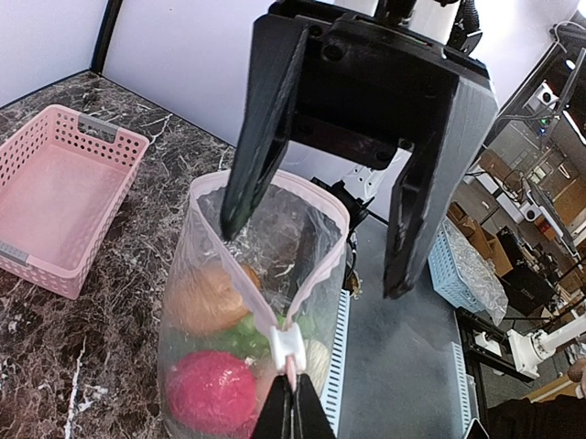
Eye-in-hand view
Prompt: Could you estimate how far the spot at pixel (506, 400) is from the camera (inches)?
Response: 24.5

Prompt: Would the spot at pixel (384, 121) be more than 4in from the camera in this shot? Reply YES or NO.
Response: YES

Prompt: By how much does the camera's distance to the spot at pixel (445, 246) exceed its distance to the spot at pixel (275, 22) (inches)?
Response: 26.5

Prompt: Estimate how far from the lens the spot at pixel (176, 114) is. Answer in inches.
Response: 31.1

Prompt: What distance separates the spot at pixel (454, 148) from the camera (inches)?
Response: 3.6

Prompt: Find the depth of the spot at pixel (204, 102). Answer in inches.
Response: 30.0

